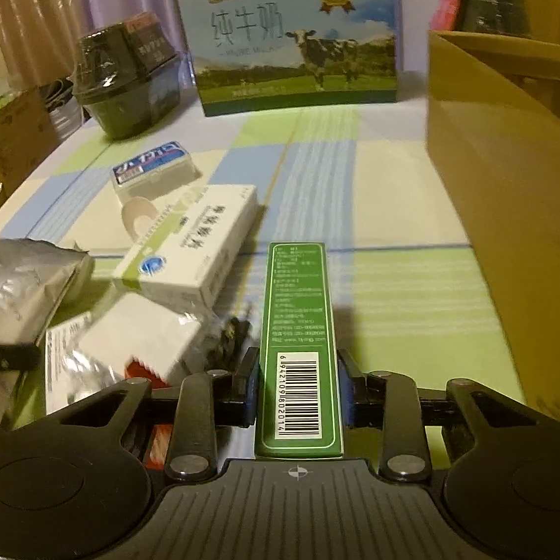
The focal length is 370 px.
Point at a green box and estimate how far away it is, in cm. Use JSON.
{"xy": [299, 419], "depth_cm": 10.1}
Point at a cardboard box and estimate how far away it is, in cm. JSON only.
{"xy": [307, 34], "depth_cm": 40.3}
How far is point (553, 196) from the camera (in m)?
0.129
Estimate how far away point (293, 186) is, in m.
0.339
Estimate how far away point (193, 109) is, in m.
0.541
